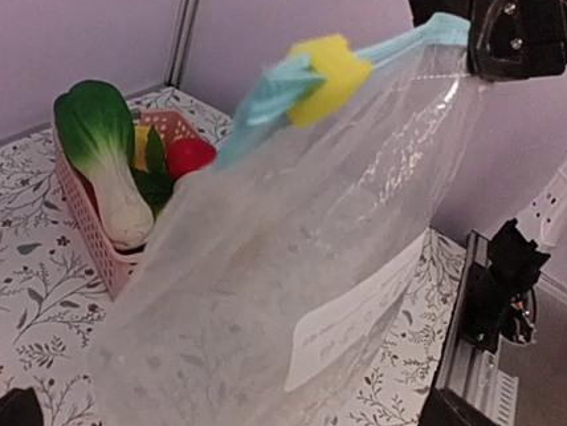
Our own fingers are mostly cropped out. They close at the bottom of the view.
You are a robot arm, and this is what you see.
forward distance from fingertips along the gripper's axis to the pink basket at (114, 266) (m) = 0.308
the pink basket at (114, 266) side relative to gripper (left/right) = left
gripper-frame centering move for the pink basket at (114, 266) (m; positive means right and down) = (-0.118, 0.174)
